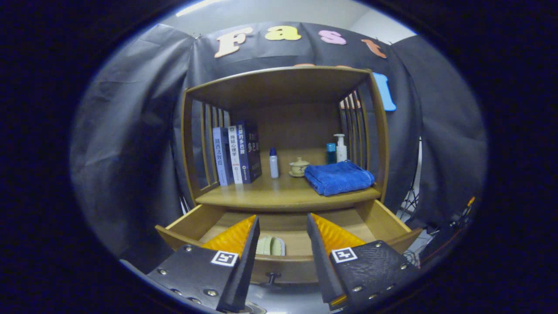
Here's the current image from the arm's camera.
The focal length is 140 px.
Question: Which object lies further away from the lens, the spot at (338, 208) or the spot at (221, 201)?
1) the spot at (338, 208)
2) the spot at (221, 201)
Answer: 1

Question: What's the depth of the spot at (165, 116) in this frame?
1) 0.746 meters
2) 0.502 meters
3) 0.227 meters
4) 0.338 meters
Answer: 2

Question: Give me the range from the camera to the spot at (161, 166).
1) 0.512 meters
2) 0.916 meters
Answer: 1

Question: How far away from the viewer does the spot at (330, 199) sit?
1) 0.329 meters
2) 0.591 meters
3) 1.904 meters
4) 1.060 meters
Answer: 1

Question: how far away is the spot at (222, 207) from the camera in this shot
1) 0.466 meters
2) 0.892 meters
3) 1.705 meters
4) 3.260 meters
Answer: 1

